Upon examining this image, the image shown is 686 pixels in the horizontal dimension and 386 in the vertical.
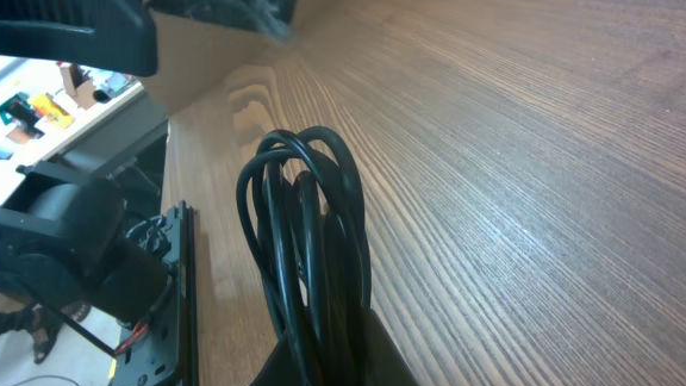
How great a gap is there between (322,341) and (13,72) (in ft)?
8.680

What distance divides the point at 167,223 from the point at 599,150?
0.439 m

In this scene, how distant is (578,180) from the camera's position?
0.860ft

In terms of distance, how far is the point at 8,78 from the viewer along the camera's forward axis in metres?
1.982

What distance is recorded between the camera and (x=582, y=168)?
266 millimetres

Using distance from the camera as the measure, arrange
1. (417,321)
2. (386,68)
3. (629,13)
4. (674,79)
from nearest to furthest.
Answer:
1. (417,321)
2. (674,79)
3. (629,13)
4. (386,68)

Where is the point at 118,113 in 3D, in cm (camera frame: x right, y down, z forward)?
(-111.3, -39.3, 188.8)

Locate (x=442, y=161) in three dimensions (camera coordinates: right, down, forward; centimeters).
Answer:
(8.6, -2.7, 33.5)

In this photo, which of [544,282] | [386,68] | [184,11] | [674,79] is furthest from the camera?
[386,68]

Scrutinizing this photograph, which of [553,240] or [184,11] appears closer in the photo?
[184,11]

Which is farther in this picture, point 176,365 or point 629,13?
point 629,13

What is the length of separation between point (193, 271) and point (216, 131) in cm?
29.1

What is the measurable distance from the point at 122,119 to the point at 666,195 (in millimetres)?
2158

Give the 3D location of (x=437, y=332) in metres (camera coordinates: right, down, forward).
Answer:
(0.059, 0.087, 0.243)

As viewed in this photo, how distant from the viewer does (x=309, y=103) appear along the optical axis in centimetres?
53.1

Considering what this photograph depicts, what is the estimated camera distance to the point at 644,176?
0.792ft

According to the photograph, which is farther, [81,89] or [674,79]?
[81,89]

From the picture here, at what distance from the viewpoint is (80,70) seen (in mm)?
1790

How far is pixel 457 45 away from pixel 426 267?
28.6 cm

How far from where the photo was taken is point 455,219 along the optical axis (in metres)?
0.290

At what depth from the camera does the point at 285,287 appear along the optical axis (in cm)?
8.3

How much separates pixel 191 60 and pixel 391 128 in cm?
54.0

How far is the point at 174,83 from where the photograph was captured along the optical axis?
30.53 inches
